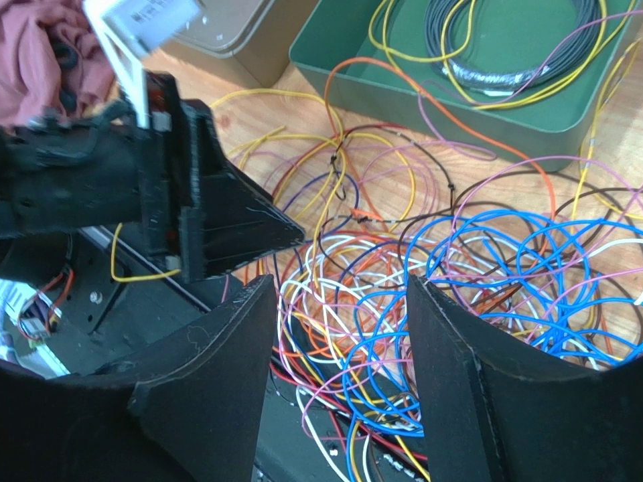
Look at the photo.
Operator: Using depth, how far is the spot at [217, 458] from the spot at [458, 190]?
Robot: 25.4 cm
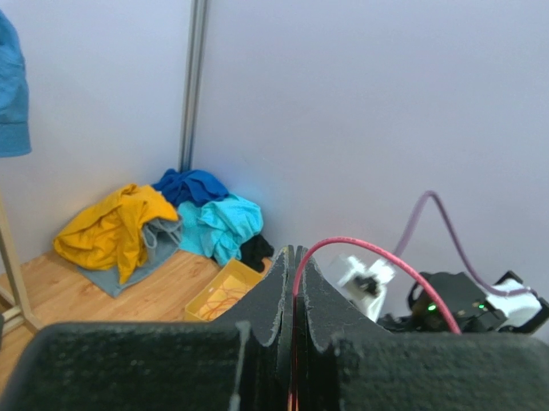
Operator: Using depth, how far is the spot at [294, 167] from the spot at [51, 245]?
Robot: 59.4 cm
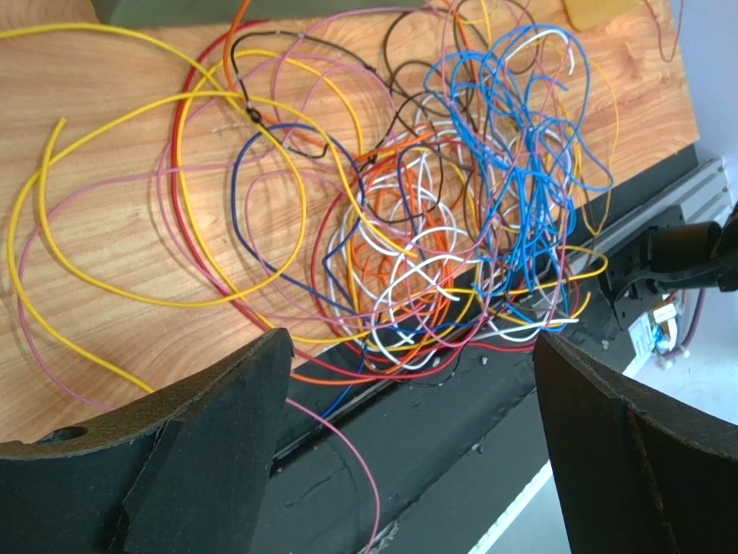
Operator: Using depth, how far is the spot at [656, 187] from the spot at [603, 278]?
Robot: 21.2 cm
